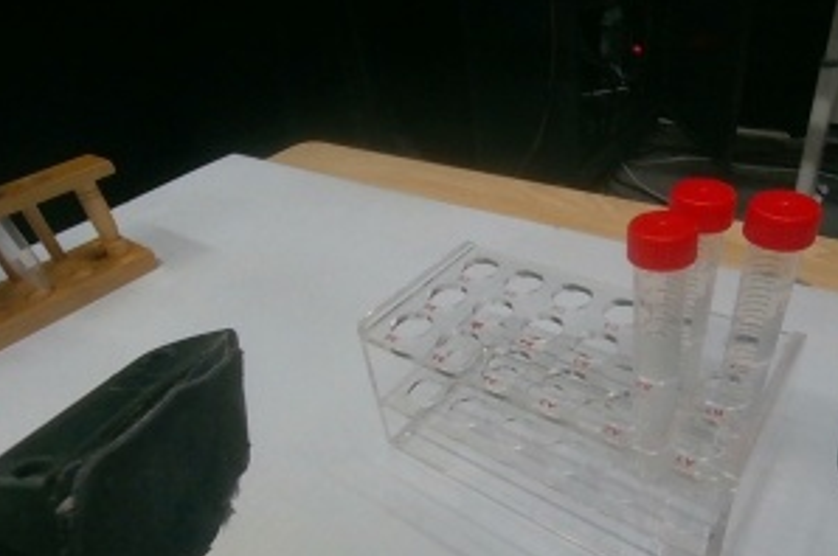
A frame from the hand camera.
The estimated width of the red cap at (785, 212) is 2.1 cm.
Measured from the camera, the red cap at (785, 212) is 18.1 cm away.
